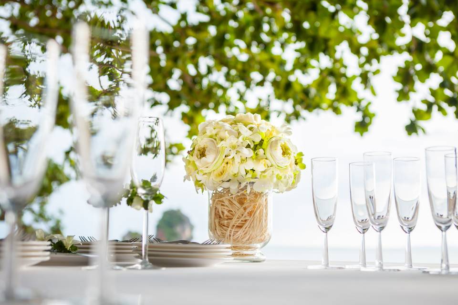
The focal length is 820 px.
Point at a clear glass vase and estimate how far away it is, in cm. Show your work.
Location: (241, 221)
Edge pixels: (223, 188), (263, 261)
Size in the image = sqrt((263 - 223)^2 + (261 - 188)^2) = 83 px
True size: about 13.7 cm
Depth = focal length * true size / size in the image = 820 * 13.7 / 83 = 135.3 cm
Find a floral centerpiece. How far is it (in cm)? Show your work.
Location: (242, 177)
Edge pixels: (242, 114), (243, 259)
Size in the image = sqrt((243 - 242)^2 + (259 - 114)^2) = 145 px
True size: about 23.8 cm
Depth = focal length * true size / size in the image = 820 * 23.8 / 145 = 134.6 cm
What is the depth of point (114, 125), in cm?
79.7
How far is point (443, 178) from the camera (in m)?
1.13
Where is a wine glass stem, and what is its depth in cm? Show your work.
Location: (10, 256)
Edge pixels: (9, 299), (10, 210)
Size in the image = sqrt((10 - 9)^2 + (299 - 210)^2) = 89 px
True size: about 8.8 cm
Depth = focal length * true size / size in the image = 820 * 8.8 / 89 = 81.1 cm
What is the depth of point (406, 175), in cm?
116.7
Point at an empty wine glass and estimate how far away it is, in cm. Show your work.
Location: (149, 174)
Edge pixels: (143, 268), (151, 116)
Size in the image = sqrt((151 - 143)^2 + (268 - 116)^2) = 152 px
True size: about 21.6 cm
Depth = focal length * true size / size in the image = 820 * 21.6 / 152 = 116.5 cm
